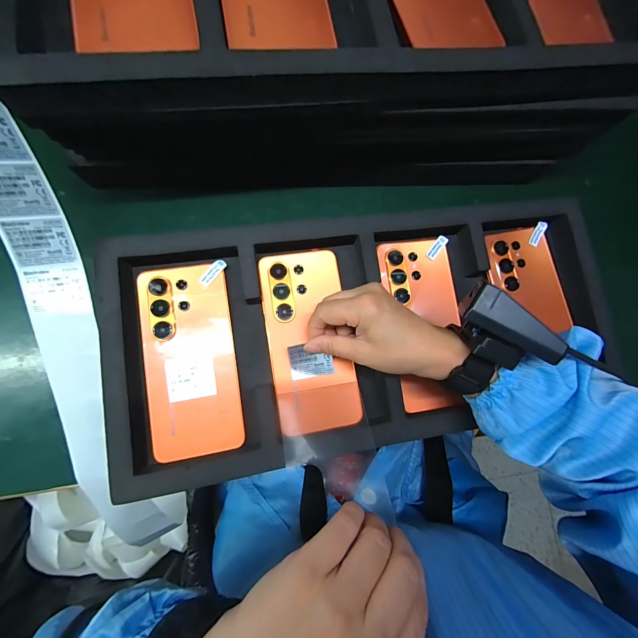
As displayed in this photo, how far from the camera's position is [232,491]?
0.414 meters

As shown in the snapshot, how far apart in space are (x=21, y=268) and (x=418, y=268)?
34.4 centimetres

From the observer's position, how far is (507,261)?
0.303 m

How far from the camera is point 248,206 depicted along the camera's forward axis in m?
0.308

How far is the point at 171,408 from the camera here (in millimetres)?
253

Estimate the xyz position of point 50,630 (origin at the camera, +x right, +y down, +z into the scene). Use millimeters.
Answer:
(-184, 215, 197)

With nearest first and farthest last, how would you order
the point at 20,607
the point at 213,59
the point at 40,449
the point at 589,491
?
the point at 213,59, the point at 589,491, the point at 40,449, the point at 20,607

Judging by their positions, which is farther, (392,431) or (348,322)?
(392,431)

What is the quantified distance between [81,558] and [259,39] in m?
0.697

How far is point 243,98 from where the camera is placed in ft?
0.648

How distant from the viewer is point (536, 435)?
217 mm

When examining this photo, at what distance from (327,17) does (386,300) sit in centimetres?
21.3

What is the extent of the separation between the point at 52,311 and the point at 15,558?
0.451 meters

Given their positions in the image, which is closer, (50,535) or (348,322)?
(348,322)

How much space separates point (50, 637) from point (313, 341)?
267 millimetres

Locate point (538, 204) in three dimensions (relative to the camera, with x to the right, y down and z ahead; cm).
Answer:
(24.5, -12.7, 31.6)

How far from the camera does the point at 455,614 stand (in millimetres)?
185

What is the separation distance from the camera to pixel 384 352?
0.732 feet

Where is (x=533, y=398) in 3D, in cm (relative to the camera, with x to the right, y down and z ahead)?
(15.6, 5.8, 20.4)

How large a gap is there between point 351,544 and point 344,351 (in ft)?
0.419

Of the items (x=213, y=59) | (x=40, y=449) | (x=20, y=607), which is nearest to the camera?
(x=213, y=59)

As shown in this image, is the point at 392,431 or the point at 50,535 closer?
the point at 392,431

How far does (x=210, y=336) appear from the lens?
266 mm
